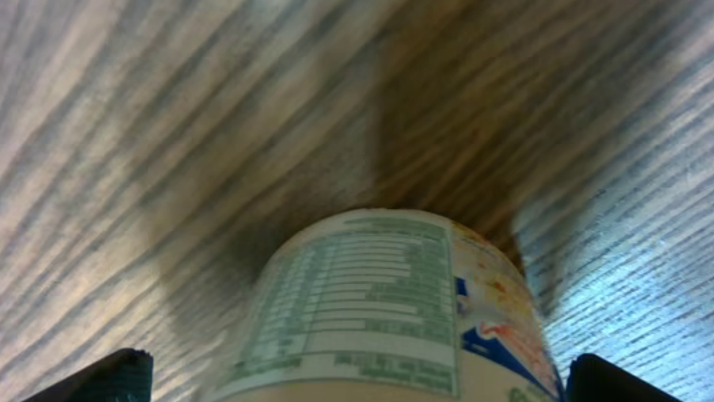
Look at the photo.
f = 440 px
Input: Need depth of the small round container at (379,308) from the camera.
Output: 2.8 inches
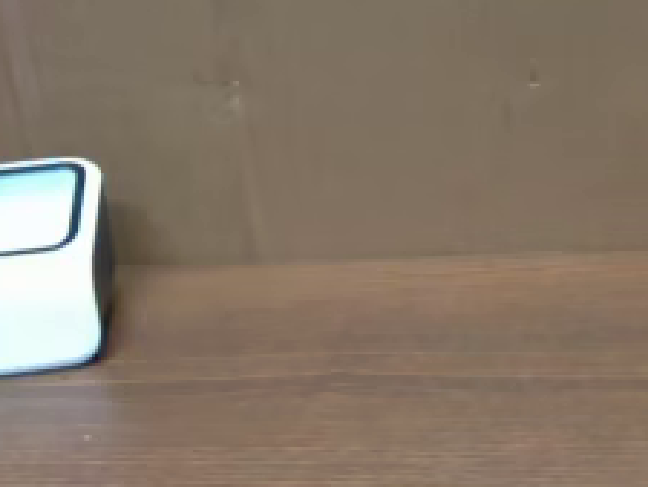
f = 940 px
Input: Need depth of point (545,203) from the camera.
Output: 24.0 inches
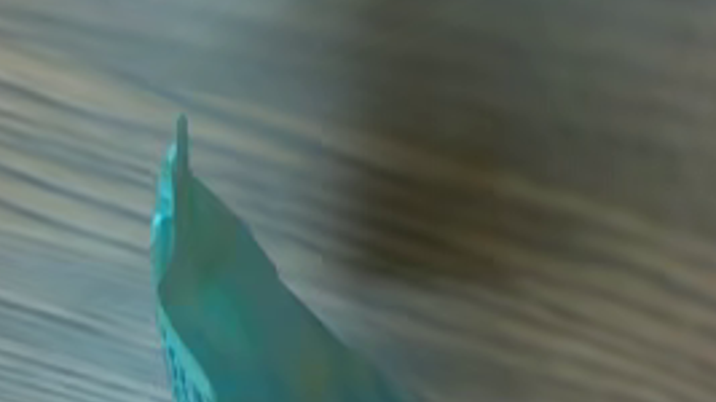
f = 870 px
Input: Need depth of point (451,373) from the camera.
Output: 9.3 inches
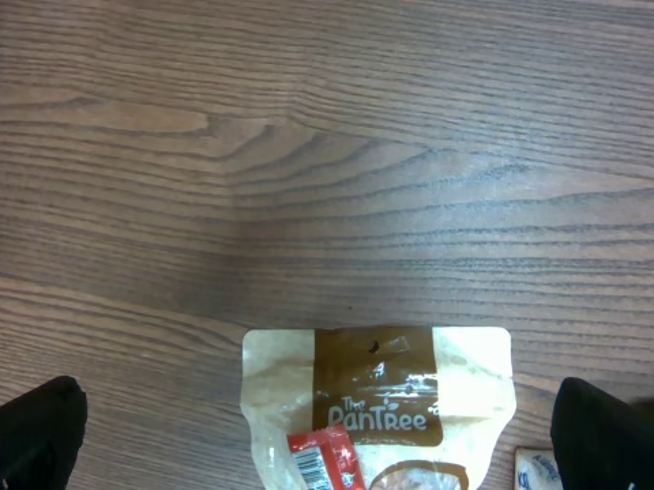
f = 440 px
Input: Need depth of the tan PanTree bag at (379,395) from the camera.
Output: 9.7 inches
